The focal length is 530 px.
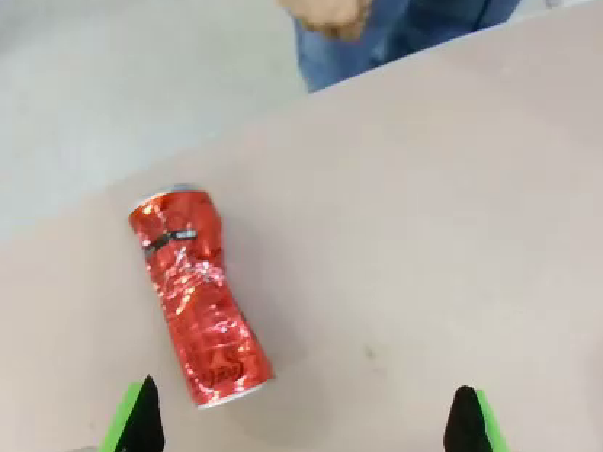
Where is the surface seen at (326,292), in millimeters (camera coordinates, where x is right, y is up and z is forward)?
(14, -37, 294)

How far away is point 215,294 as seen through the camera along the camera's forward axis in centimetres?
27.4

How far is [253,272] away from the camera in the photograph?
0.960 ft

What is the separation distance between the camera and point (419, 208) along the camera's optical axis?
0.312 metres

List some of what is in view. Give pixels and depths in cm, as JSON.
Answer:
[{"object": "red can", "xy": [199, 298], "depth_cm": 27.0}]

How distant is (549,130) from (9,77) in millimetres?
1344

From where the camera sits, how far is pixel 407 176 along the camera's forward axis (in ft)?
1.037

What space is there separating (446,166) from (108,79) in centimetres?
113.4

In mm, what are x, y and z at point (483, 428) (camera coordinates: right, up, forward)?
(45, -48, 117)

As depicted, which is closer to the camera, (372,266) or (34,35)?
(372,266)

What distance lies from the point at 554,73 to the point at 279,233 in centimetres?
23.8

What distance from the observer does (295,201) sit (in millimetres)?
307

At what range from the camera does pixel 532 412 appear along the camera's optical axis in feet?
0.966

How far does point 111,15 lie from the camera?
1.284 metres

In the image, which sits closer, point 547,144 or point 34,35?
point 547,144

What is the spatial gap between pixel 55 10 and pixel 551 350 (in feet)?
4.774

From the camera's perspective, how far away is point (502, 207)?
319 mm
